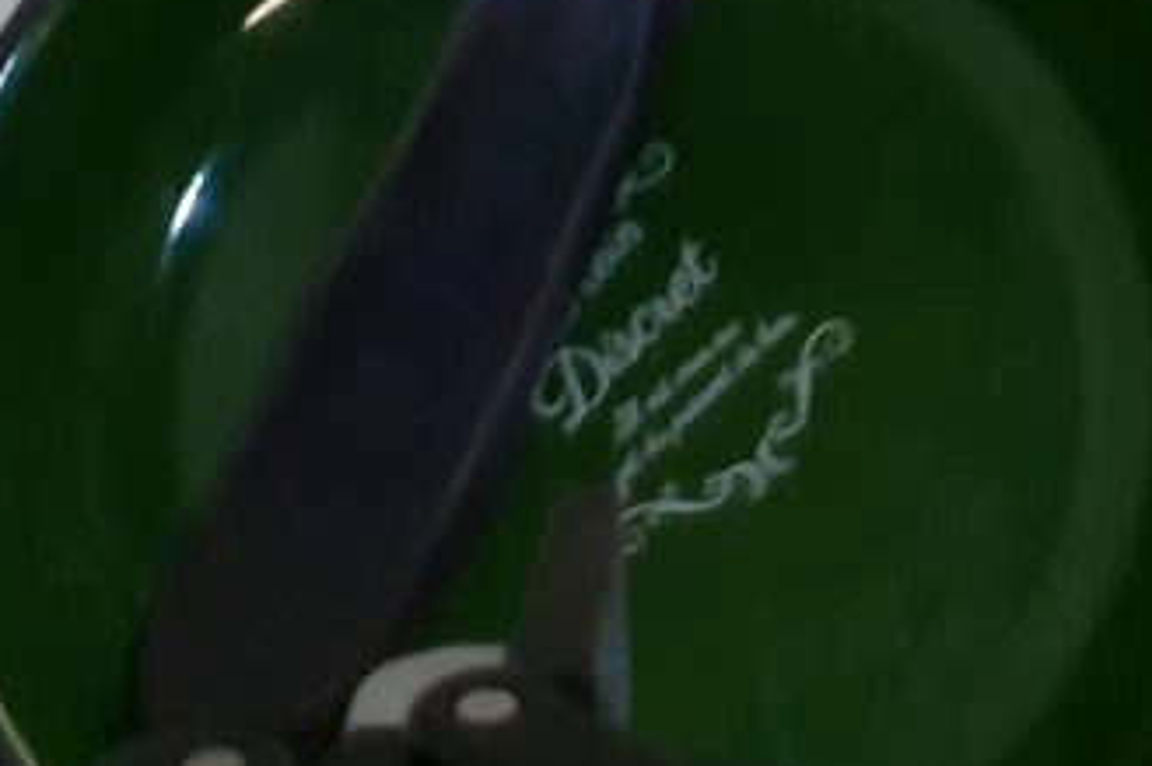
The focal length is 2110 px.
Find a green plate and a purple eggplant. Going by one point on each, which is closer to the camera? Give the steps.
Green plate: pixel (940, 365), depth ≈ 34.6 cm
Purple eggplant: pixel (386, 424), depth ≈ 30.7 cm
Compare the depths: 30.7 < 34.6
Answer: purple eggplant
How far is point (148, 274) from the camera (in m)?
0.359
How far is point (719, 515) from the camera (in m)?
0.344
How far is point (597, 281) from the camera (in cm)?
35.6
